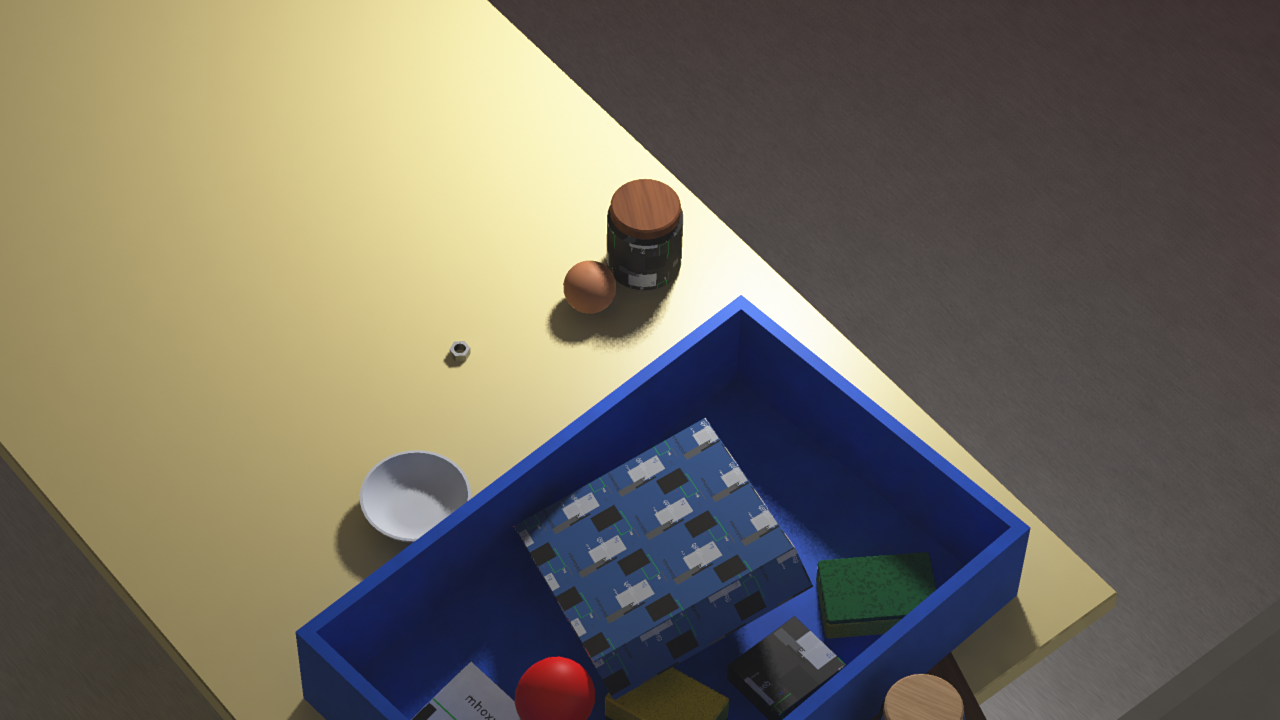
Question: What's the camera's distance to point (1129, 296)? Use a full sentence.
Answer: Along the camera's viewing axis, point (1129, 296) is 457 centimeters out.

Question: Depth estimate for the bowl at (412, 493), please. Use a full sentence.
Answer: The z-distance from the camera to the bowl at (412, 493) is 333 centimeters.

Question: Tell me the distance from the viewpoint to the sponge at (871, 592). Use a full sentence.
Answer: The photo places the sponge at (871, 592) at a depth of 323 centimeters.

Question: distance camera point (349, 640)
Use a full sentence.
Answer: Relative to the camera, point (349, 640) sits at a depth of 315 centimeters.

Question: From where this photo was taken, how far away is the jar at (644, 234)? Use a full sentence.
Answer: The photo places the jar at (644, 234) at a depth of 343 centimeters.

